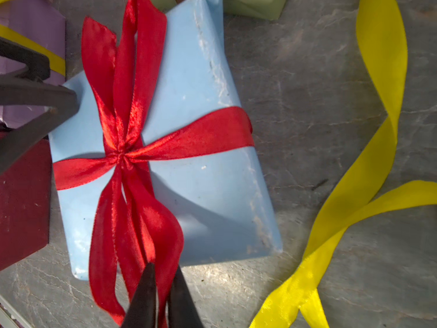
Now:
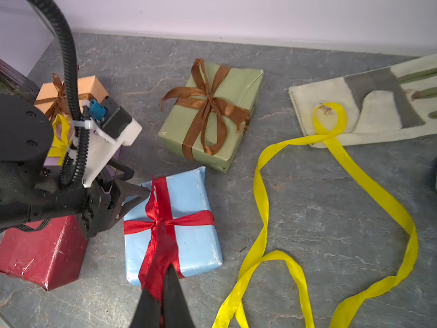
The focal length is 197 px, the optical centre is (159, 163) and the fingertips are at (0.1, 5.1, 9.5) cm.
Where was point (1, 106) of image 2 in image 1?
out of view
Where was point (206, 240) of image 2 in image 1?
[232, 191]
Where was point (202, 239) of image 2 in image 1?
[221, 189]
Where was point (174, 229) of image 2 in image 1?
[151, 170]
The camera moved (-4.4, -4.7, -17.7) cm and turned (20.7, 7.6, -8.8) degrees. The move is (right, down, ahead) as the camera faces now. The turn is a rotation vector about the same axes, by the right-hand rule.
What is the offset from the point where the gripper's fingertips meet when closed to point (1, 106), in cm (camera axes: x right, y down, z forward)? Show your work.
Same point in image 1: out of view, so can't triangulate
Estimated depth: about 13.7 cm
Right of the camera: about -11.1 cm
Down from the camera: about -3.7 cm
Offset = (right, down, depth) - fingertips = (-11.1, -3.7, 13.7) - (0.1, 5.1, 9.5) = (-11.2, -8.8, 4.2) cm
Between the fingers? no
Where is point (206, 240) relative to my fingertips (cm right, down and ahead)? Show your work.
Same point in image 1: (232, 191)
Lens distortion: small, but non-square pixels can throw off triangulation
Estimated depth: about 26.0 cm
Right of the camera: about 6.2 cm
Down from the camera: about 9.5 cm
Offset = (right, down, depth) - fingertips = (6.2, 9.5, 26.0) - (0.1, 5.1, 9.5) = (6.1, 4.4, 16.5) cm
Between the fingers? no
